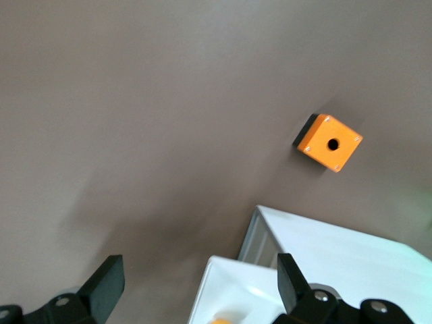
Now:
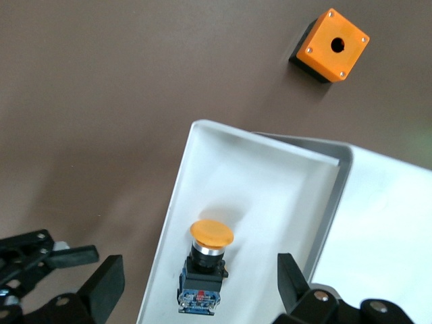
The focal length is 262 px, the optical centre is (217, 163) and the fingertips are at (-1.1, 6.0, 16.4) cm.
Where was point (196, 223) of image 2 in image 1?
[211, 322]
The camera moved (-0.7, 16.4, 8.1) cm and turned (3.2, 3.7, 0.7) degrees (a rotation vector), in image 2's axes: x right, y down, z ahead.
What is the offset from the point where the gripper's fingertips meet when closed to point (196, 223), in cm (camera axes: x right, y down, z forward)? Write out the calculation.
Same point in image 1: (211, 322)
Lens distortion: small
Corrected for the turn = (211, 322) rotated by (-3.2, -3.7, -0.7) degrees = (196, 344)
Parallax in y = 344 - 223 = 121 px
Pixels from centre = 344 - 163 = 181 px
Depth = (focal length * move down - pixels from centre * move ahead) / parallax = (262 * 16.4 - 181 * 8.1) / 121 = (4296.8 - 1466.1) / 121 = 2830.7 / 121 = 23.4 cm
Right of the camera = (x - centre x) * depth / focal length = (196 - 217) * 23.4 / 262 = -1.9 cm
Down from the camera = (y - centre y) * depth / focal length = (223 - 163) * 23.4 / 262 = 5.4 cm
From the fingertips = (right, down, depth) - fingertips = (-1.9, 5.4, 23.4) - (-1.1, 6.0, 16.4) = (-0.8, -0.6, 7.0) cm
Between the fingers? no
